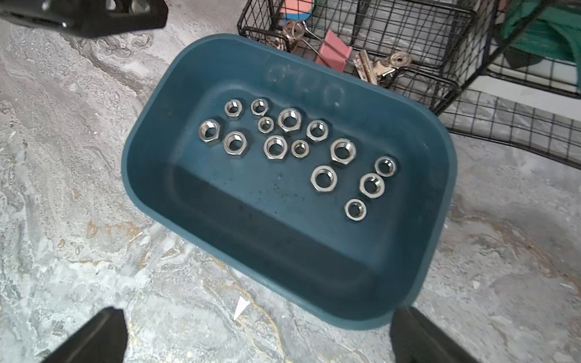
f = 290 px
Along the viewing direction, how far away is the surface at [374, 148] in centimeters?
29.3 cm

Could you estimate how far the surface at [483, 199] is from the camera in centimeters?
28.4 cm

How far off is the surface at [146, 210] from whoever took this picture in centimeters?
22.2 cm

